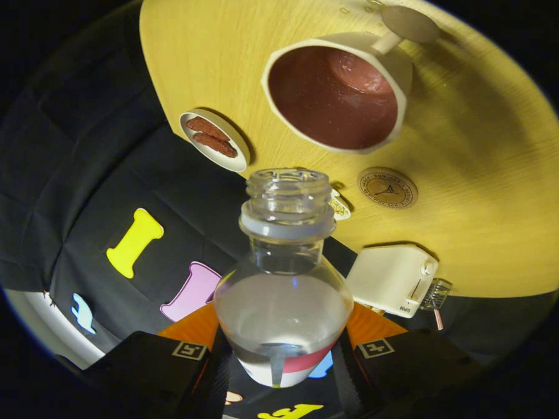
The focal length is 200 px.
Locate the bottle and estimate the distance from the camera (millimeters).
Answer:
[283,272], 83 millimeters

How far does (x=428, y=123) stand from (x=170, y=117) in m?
0.591

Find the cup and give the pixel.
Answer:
[342,97]

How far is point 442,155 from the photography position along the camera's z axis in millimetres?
170

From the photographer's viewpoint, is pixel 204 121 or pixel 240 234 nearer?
pixel 204 121

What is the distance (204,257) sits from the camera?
66.0 centimetres

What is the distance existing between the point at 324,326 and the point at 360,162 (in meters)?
0.261

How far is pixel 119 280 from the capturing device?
0.597 metres

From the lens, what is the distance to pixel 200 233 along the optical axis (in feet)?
2.222

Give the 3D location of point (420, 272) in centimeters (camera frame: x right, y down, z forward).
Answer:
(28.2, 14.4, 32.1)

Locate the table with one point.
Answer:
[492,185]

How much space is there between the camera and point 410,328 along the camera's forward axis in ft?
2.096

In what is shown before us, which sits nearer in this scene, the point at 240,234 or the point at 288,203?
the point at 288,203

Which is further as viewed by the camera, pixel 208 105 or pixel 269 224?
pixel 208 105

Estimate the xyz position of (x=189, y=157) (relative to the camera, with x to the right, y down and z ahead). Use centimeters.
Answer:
(-35.5, -23.5, 73.6)

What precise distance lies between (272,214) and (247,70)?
10.53 inches

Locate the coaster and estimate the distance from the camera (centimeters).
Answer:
(387, 187), 27.9 centimeters

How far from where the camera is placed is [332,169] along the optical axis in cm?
32.9

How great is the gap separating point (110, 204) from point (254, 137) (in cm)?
74.8

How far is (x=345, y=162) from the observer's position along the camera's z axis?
0.296 meters

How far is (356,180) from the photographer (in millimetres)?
315
